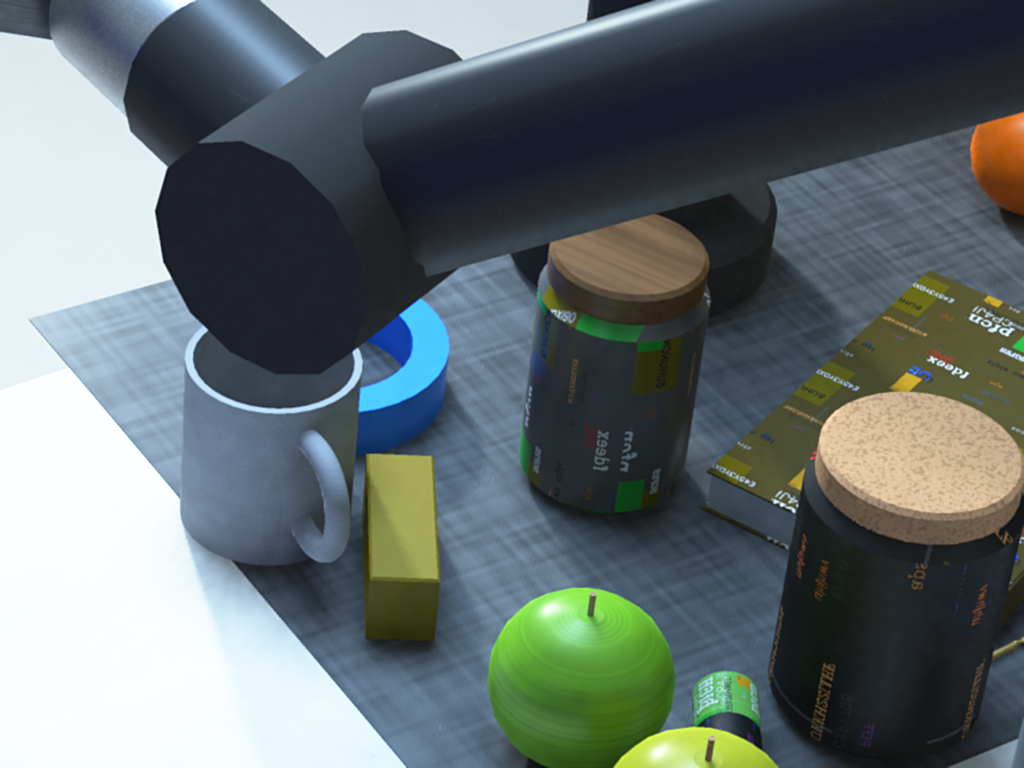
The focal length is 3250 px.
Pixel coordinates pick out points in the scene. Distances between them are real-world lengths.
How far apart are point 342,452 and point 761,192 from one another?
0.986 ft

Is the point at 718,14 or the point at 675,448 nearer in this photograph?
the point at 718,14

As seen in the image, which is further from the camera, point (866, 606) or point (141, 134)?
point (866, 606)

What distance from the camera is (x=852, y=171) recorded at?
1597 mm

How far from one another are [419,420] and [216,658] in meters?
0.17

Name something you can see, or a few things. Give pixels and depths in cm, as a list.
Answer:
- block [400, 548]: 128.1 cm
- mug [267, 456]: 128.2 cm

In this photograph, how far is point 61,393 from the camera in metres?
1.40

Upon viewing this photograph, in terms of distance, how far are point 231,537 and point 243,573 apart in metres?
0.01

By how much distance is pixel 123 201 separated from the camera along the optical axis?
3.05m

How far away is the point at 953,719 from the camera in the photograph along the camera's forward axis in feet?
4.09

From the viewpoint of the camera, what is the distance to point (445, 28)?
336.5 centimetres

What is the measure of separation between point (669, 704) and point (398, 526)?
14.3 cm

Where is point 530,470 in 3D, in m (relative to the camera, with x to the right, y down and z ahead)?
(0.008, 0.036, 1.364)

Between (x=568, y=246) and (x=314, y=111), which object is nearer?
(x=314, y=111)

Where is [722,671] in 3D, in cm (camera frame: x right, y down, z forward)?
(8.1, 11.1, 124.9)

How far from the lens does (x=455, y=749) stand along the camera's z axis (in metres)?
1.24

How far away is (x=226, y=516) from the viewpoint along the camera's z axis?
130.4 centimetres

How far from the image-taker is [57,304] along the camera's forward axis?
2911 mm
